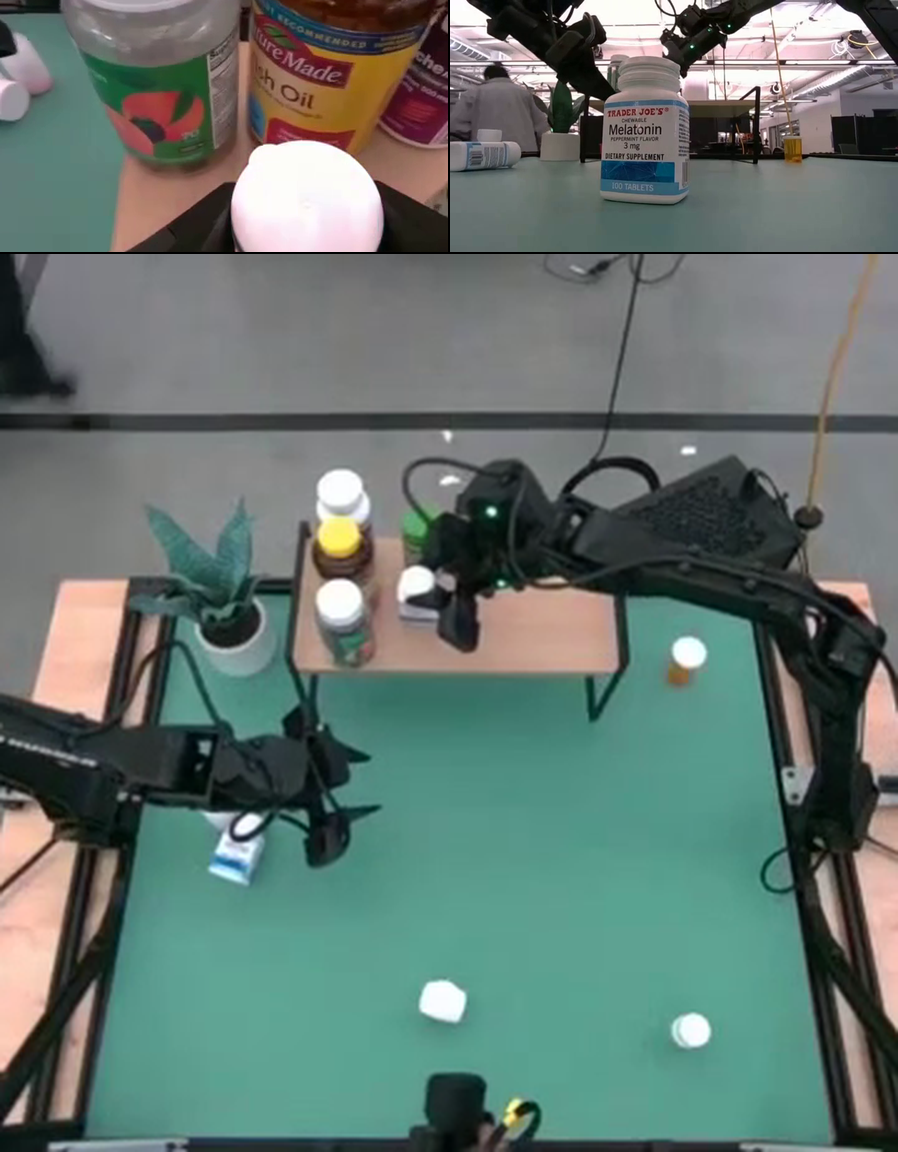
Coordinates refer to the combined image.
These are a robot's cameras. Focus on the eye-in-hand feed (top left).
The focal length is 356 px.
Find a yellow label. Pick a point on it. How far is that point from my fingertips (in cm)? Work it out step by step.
Where the fingertips would meet: pixel (298, 194), depth ≈ 10.9 cm
Yellow label: pixel (345, 34), depth ≈ 11.5 cm
Forward = object depth - fingertip depth = 11.5 - 10.9 = 0.6 cm
Right of the fingertips ≈ 1.6 cm
Down from the fingertips ≈ -5.1 cm
Total distance = √(forward² + right² + down²) = √(0.6² + 1.6² + (-5.1)²) = 5.4 cm
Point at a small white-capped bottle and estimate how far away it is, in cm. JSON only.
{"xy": [307, 215], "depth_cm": 8.6}
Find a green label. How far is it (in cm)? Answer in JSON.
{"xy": [162, 105], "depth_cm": 13.3}
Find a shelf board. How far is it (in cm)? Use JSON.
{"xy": [170, 198], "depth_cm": 17.4}
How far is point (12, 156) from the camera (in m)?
0.339
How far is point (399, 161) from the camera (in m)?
0.197
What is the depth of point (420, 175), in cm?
19.3
